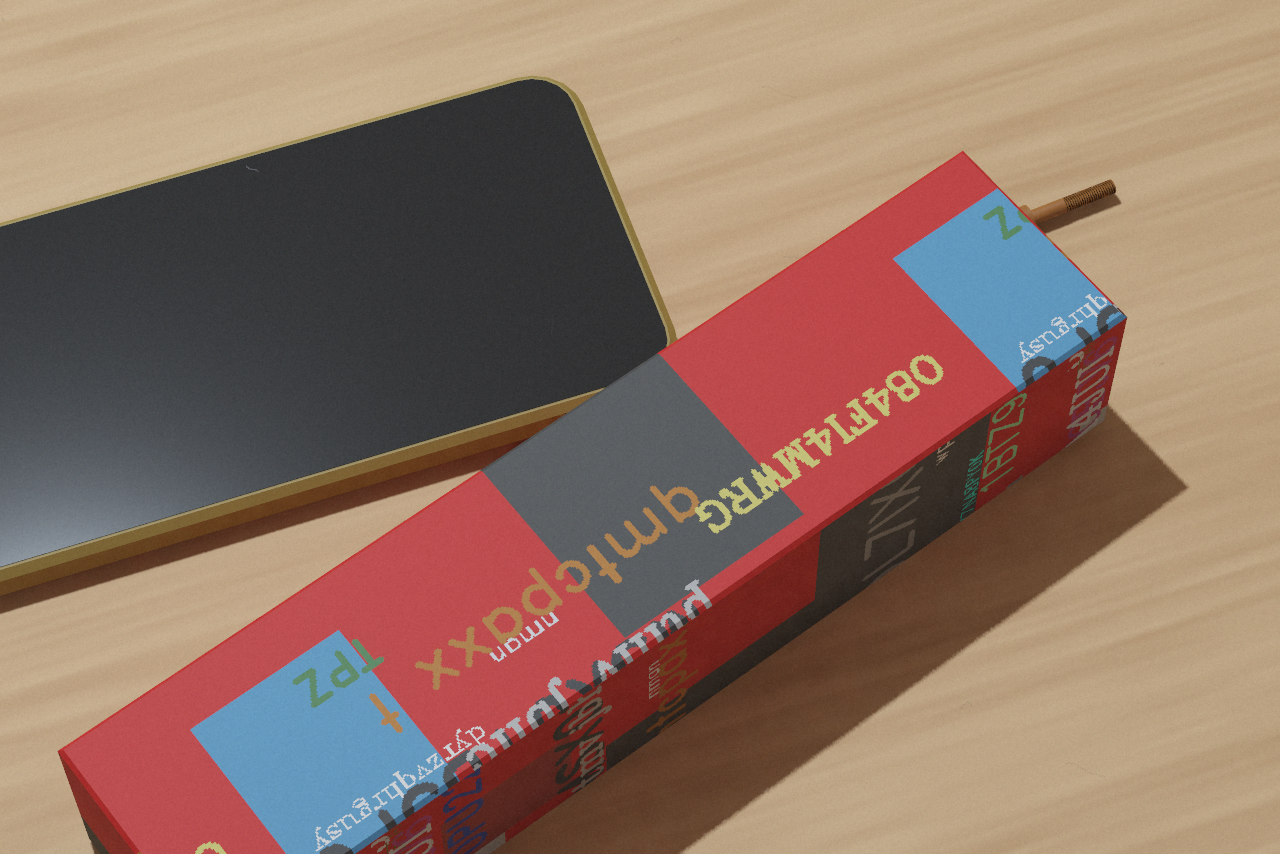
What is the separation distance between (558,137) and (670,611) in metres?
0.12

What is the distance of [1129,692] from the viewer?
2.018 feet

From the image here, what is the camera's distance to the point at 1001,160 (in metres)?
0.67

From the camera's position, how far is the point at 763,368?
0.60m

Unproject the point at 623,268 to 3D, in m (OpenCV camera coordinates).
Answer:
(-0.003, -0.030, 0.650)

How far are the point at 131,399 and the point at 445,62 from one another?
9.9cm

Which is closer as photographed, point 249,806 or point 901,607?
point 249,806

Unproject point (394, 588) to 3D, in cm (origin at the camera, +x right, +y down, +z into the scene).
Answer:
(-4.1, 2.7, 58.3)

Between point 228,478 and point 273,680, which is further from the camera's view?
point 228,478

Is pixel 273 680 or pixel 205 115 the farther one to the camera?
pixel 205 115

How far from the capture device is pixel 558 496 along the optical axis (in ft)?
1.94

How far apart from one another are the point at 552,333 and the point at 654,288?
22mm

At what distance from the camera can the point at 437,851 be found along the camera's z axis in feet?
1.91

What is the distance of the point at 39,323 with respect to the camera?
0.65 metres

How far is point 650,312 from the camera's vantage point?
645mm

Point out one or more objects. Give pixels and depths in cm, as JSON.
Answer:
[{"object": "box", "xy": [626, 551], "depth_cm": 58.6}]

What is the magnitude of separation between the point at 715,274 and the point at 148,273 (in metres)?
0.11

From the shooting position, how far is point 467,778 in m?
0.57
